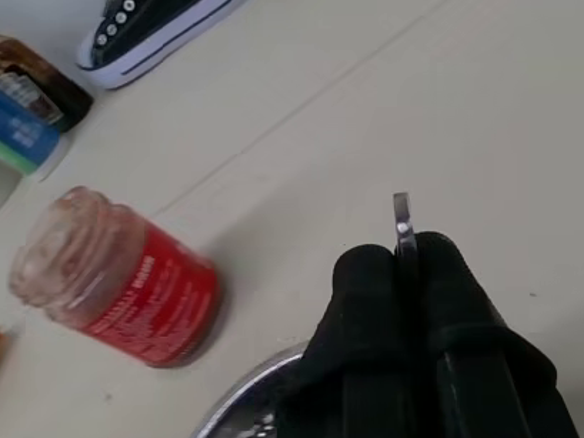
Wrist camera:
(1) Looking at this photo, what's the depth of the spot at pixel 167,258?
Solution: around 26.6 centimeters
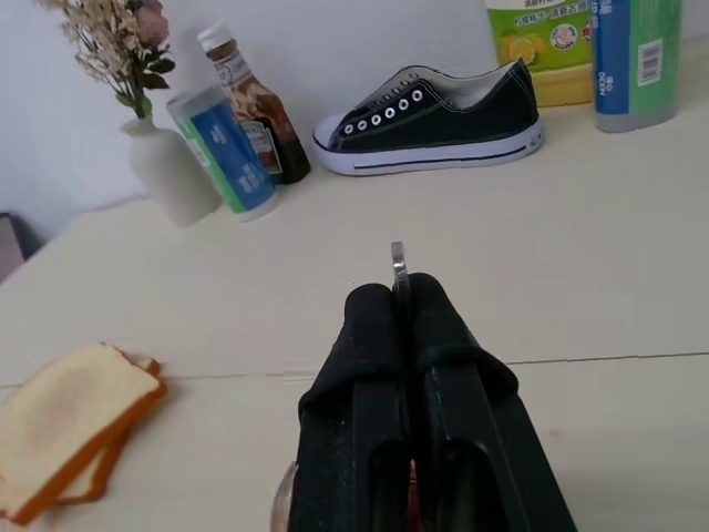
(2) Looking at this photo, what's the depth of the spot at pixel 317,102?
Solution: around 59.0 centimeters
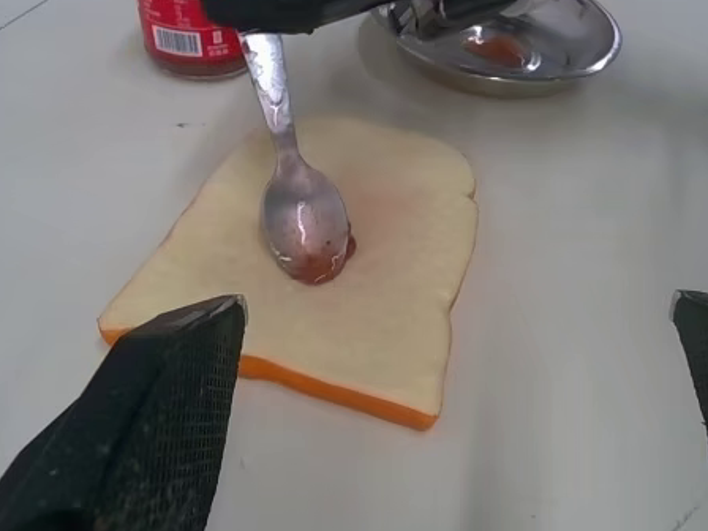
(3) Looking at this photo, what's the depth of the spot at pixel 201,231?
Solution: around 23.1 centimeters
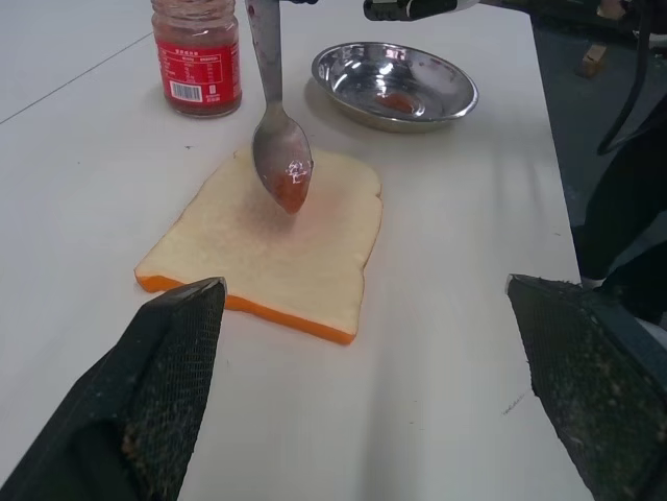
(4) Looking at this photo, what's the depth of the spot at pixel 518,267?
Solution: around 23.9 centimeters
